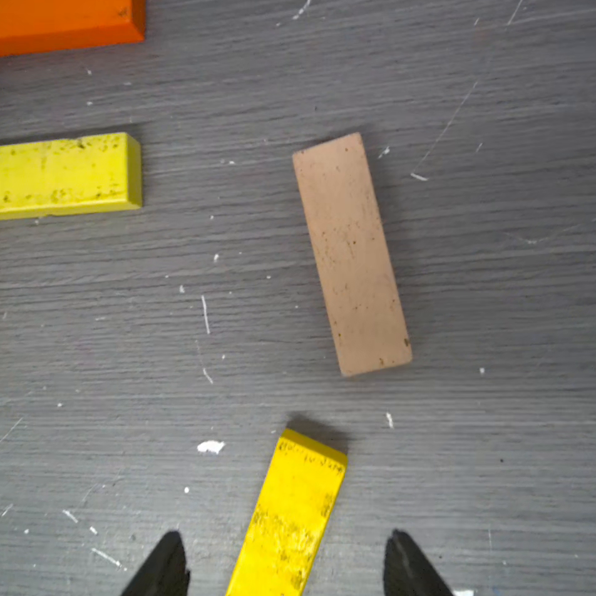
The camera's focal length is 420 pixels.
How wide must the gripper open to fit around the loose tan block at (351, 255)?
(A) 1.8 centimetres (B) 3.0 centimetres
(B) 3.0 centimetres
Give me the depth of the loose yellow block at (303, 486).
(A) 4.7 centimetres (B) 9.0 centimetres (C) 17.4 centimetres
(C) 17.4 centimetres
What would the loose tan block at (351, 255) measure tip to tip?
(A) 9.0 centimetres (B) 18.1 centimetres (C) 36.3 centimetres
(A) 9.0 centimetres
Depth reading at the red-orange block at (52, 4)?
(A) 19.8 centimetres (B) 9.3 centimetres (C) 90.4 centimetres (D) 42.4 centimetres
(A) 19.8 centimetres
